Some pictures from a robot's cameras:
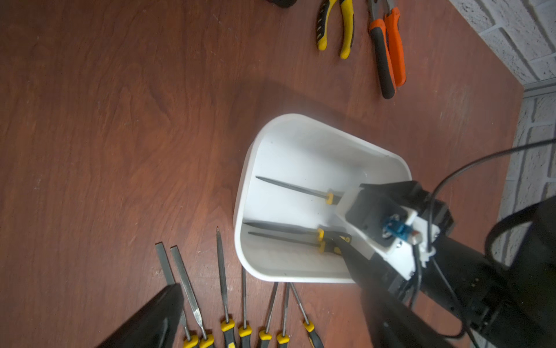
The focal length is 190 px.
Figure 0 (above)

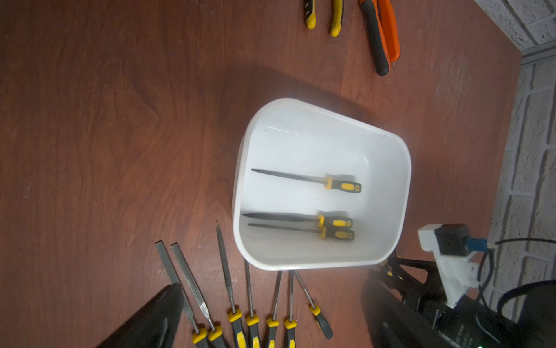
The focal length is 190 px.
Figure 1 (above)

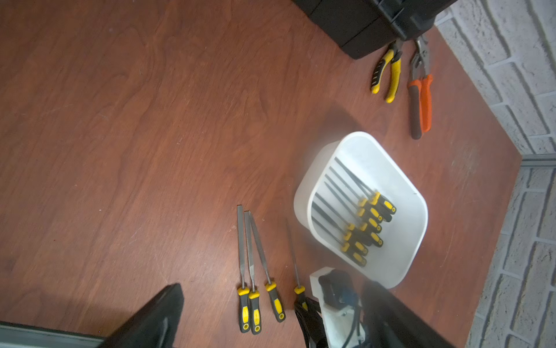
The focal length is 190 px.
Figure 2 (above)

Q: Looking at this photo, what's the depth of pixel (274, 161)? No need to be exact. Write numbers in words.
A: Three hundred four millimetres
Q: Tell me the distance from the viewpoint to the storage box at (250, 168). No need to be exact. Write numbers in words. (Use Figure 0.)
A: One hundred eighty-four millimetres
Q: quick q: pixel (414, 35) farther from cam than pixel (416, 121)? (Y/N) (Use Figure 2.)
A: N
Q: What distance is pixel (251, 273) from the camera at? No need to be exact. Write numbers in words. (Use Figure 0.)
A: One hundred ninety-one millimetres
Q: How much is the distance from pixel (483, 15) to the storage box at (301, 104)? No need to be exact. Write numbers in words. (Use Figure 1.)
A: Five hundred eighty millimetres
